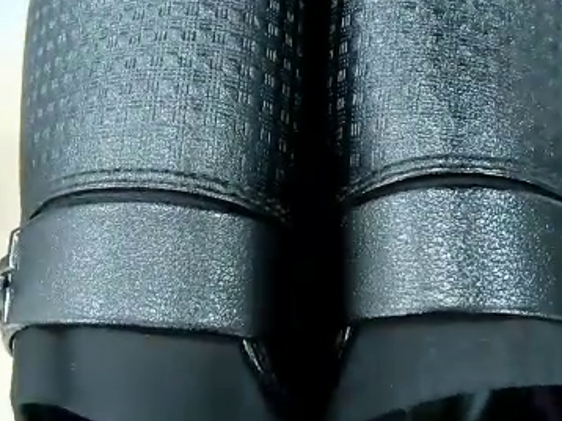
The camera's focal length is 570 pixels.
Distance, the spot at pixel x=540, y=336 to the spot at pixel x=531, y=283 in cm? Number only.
1.0
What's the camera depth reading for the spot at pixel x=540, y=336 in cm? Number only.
9.1
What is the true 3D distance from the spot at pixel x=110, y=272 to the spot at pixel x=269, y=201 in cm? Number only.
3.2
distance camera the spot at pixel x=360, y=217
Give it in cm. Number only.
10.6
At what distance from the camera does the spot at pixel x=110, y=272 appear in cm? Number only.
9.5
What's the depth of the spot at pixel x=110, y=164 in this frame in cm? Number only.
10.0
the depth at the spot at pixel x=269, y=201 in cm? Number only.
10.6
